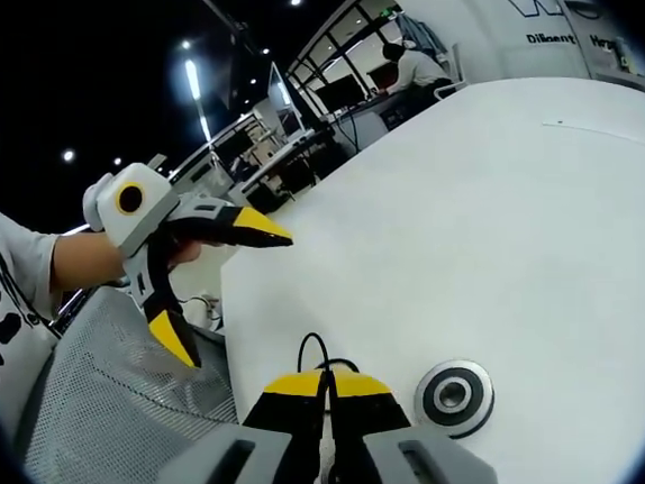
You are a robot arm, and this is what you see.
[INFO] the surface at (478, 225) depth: 18.3 cm
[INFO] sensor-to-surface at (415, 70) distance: 137.8 cm
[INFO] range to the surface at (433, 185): 28.0 cm
